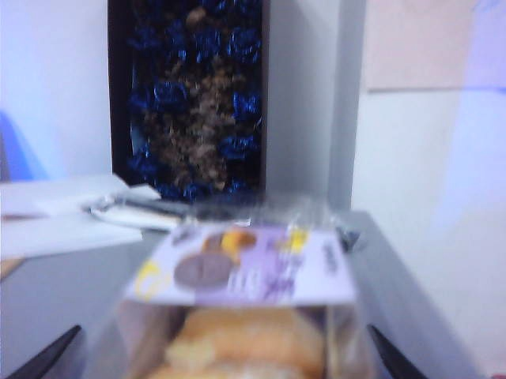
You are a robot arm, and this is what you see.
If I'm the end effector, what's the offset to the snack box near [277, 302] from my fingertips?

1.4 centimeters to the right, then 0.9 centimeters up, then 0.1 centimeters forward.

